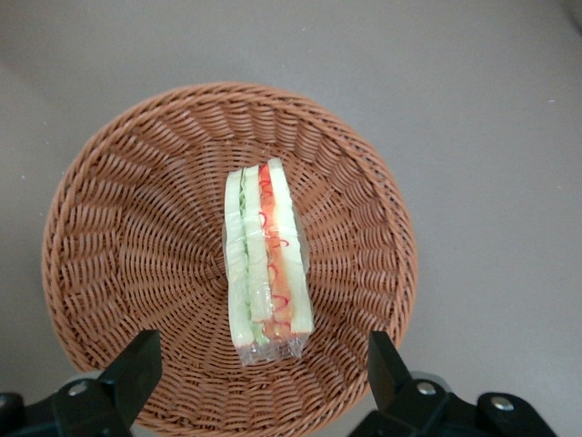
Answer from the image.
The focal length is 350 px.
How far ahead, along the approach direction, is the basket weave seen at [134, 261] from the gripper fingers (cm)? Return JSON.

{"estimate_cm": 15.2}

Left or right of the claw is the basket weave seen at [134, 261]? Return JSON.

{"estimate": "left"}

